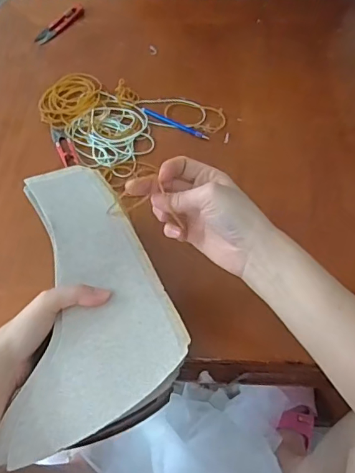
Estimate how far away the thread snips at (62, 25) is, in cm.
75.7
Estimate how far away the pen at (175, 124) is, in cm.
64.8
